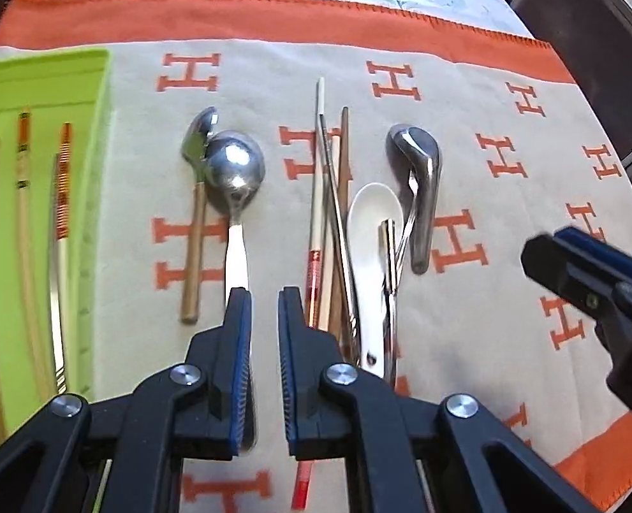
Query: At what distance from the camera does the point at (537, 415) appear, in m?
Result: 0.234 meters
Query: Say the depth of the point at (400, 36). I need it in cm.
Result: 34.8 centimeters
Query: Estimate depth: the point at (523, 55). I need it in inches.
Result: 15.9 inches
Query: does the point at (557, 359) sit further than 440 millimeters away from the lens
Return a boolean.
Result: False
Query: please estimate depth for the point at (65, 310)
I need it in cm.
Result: 18.5 centimeters
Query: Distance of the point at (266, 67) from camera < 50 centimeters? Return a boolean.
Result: True
